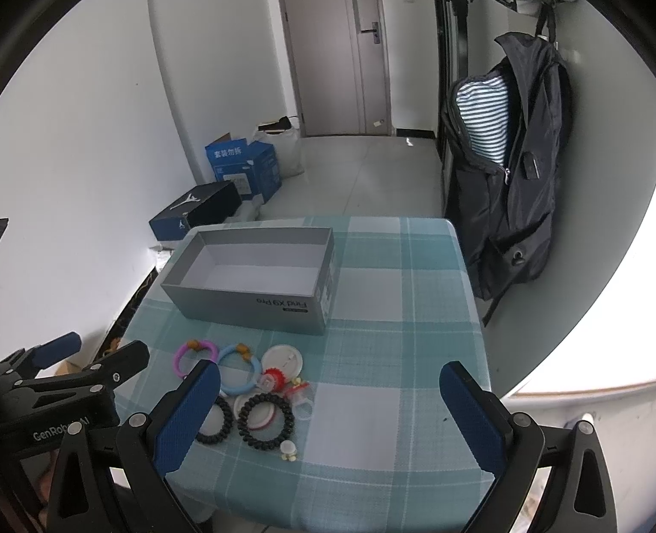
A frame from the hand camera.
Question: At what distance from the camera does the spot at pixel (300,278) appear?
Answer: 31.7 centimetres.

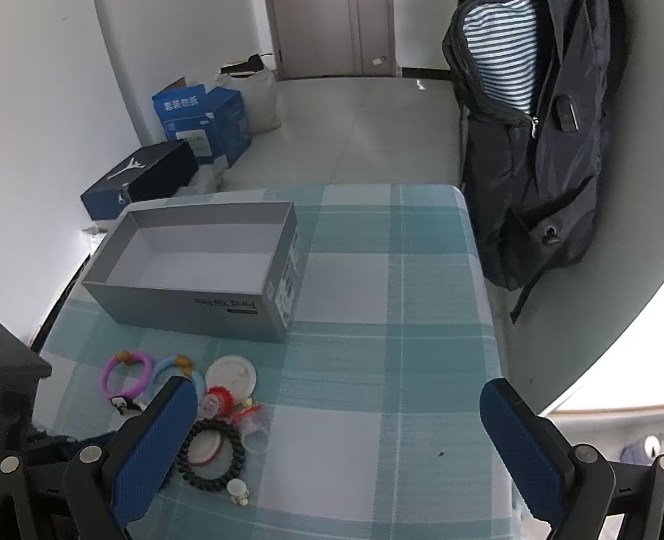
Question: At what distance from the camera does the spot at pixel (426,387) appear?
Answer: 21.9 centimetres.

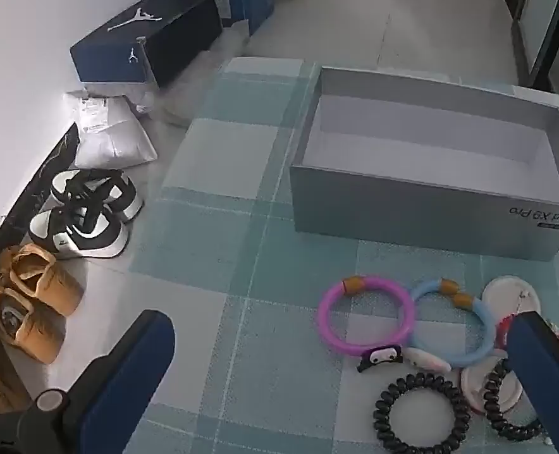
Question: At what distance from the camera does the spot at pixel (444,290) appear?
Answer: 21.7 centimetres.

